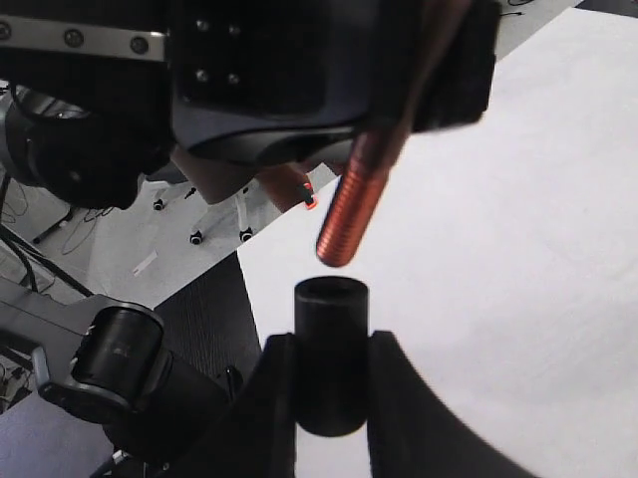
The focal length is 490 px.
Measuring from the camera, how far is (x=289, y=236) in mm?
694

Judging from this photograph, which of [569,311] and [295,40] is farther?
[569,311]

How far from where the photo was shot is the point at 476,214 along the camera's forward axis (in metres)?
0.529

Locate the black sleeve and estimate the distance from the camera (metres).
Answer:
(331, 309), 0.105 metres

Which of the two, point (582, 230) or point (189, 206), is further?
point (189, 206)

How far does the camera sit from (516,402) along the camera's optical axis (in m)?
0.374

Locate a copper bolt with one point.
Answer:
(349, 214)

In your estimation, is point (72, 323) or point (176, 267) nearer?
point (72, 323)

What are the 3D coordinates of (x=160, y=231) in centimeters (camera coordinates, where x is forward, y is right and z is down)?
(291.9, -97.2, 7.5)

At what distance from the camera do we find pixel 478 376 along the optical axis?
404 mm

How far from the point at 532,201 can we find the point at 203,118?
1.487ft

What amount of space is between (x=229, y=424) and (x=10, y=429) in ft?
2.813

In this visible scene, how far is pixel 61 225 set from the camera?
400.2 centimetres

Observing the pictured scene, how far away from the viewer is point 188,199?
118.48 inches

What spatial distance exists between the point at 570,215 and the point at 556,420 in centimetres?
19.5

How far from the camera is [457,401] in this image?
15.71 inches

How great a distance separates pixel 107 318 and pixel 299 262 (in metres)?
0.253

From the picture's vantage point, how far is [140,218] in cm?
324.7

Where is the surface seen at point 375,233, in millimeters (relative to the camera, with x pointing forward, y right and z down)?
(599, 61, 18)
